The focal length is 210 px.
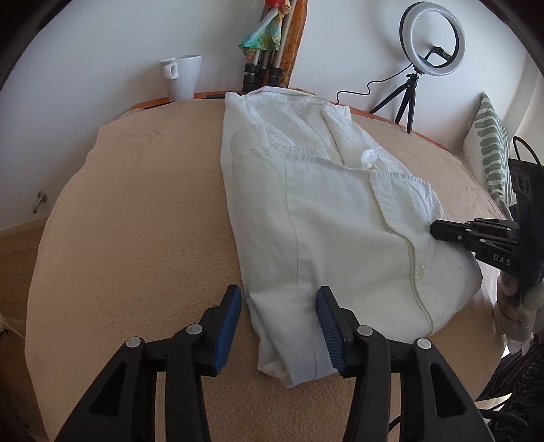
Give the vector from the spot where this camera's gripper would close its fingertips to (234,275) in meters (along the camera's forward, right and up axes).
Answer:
(0.005, -0.026, 0.007)

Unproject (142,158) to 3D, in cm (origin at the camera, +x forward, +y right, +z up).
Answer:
(19.1, -15.0, 8.5)

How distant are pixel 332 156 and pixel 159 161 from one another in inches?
7.79

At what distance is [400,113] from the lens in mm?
508

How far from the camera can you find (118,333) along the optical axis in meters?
0.094

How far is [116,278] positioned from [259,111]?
29.2 cm

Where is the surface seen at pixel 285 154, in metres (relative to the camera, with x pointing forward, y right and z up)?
(0.164, 0.009, 0.066)

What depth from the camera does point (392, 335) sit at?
11.1 centimetres

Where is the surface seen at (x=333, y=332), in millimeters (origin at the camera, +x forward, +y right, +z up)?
(83, 26, -43)

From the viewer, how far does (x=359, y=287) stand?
0.423 feet

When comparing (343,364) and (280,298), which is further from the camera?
(280,298)

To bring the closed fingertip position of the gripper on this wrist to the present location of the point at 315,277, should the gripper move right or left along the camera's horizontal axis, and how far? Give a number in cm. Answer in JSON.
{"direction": "right", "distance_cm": 2.4}

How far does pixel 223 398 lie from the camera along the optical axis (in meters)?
0.088

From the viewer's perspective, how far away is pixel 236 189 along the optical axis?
0.150 meters

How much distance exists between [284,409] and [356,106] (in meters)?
0.665

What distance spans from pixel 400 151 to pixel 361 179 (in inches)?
10.22

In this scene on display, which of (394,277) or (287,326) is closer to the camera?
(287,326)

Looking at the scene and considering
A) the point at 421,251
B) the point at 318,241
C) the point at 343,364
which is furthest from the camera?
the point at 421,251

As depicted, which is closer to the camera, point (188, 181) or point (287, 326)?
point (287, 326)

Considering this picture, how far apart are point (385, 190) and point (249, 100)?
273 mm

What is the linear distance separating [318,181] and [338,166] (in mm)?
30

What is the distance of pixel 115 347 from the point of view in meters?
0.087

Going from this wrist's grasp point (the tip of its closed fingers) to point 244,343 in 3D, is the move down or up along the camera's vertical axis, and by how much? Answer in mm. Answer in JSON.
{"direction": "down", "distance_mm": 29}

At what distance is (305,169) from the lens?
16.1 cm

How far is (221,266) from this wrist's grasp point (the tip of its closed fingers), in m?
0.039

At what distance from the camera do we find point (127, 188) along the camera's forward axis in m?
0.162

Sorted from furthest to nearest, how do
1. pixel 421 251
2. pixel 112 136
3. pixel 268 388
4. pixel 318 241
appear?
pixel 112 136
pixel 421 251
pixel 318 241
pixel 268 388
